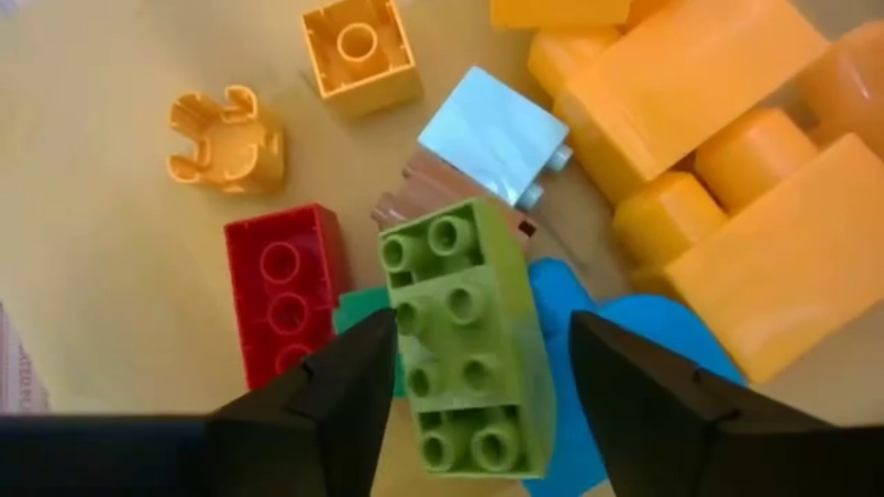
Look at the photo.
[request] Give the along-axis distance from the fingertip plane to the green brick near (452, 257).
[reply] 0.4 inches
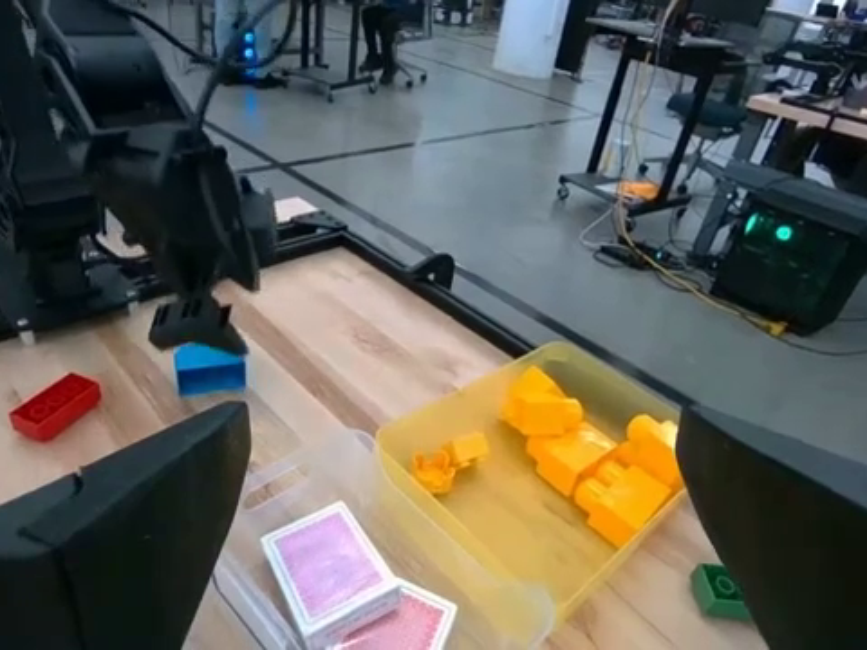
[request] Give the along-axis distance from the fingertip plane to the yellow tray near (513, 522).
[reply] 12.0 inches
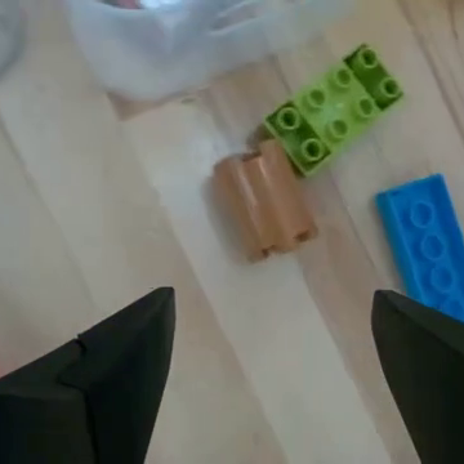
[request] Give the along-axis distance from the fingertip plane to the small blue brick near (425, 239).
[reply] 3.6 inches
